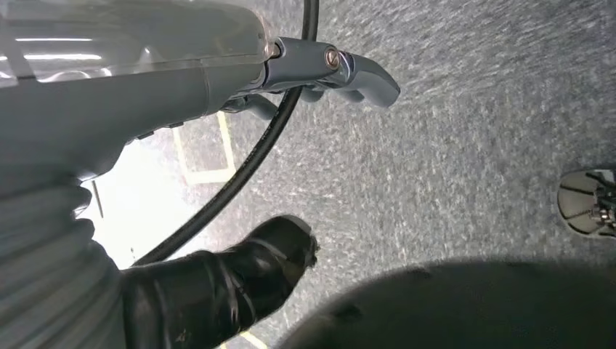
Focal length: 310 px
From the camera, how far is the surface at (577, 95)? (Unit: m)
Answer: approximately 0.255 m
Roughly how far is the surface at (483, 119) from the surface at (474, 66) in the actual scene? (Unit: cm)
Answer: approximately 5.2 cm
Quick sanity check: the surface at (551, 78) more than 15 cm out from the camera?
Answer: yes
